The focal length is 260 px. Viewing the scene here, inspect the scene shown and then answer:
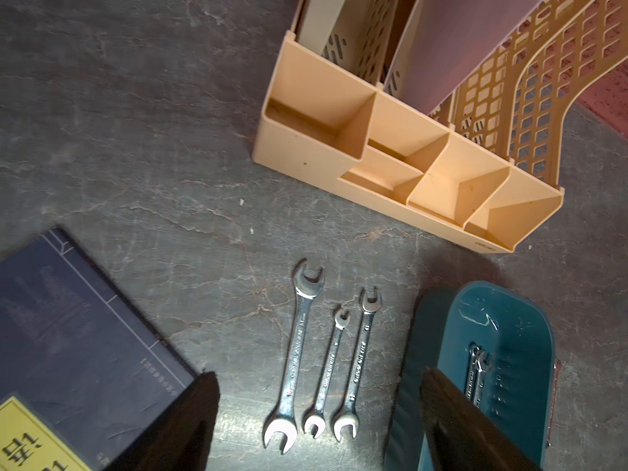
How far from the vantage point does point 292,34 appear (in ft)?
0.652

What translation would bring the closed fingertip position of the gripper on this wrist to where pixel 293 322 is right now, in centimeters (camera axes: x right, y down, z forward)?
(-2.3, 3.5, 18.1)

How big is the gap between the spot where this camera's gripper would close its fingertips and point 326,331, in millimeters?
197

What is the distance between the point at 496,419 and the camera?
330 millimetres

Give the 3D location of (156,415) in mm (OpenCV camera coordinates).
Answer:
(-131, 140, 224)

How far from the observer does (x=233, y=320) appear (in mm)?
258

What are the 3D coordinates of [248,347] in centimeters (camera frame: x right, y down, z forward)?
(-6.4, 10.2, 26.0)

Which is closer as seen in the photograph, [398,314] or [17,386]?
[17,386]

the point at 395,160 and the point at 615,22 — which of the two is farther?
the point at 615,22

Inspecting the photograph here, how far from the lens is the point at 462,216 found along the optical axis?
30.2cm

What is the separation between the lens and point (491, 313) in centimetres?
35.0

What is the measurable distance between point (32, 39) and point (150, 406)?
1.009 feet

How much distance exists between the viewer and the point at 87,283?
0.714 feet

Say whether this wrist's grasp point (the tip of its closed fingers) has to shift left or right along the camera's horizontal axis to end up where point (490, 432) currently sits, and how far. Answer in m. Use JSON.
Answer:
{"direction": "right", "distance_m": 0.041}

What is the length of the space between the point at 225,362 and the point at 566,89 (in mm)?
499

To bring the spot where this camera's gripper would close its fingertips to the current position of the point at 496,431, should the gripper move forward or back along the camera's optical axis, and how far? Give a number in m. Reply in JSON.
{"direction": "back", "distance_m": 0.030}

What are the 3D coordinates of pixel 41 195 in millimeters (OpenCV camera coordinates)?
(-223, -31, 221)

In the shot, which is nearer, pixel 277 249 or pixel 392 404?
pixel 277 249

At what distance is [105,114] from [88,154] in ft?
0.122

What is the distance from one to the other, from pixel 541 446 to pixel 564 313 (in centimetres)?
22.0

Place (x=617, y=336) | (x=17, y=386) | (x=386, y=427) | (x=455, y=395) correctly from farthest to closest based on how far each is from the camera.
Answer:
(x=617, y=336)
(x=386, y=427)
(x=17, y=386)
(x=455, y=395)

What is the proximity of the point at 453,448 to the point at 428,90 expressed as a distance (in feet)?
0.859

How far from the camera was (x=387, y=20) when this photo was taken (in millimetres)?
251

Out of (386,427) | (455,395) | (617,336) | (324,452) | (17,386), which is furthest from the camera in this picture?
(617,336)

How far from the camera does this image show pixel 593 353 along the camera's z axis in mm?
423

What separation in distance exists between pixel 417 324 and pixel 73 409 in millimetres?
321

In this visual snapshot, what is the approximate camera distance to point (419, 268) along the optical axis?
33.2 cm
